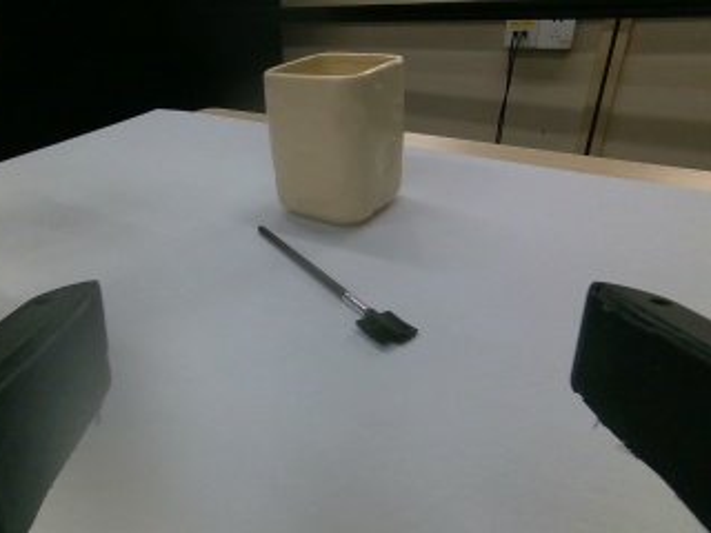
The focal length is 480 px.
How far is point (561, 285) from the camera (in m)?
0.28
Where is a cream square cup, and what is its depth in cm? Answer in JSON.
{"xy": [332, 92], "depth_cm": 30.8}
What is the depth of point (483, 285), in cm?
28.8
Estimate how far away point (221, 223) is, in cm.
39.2
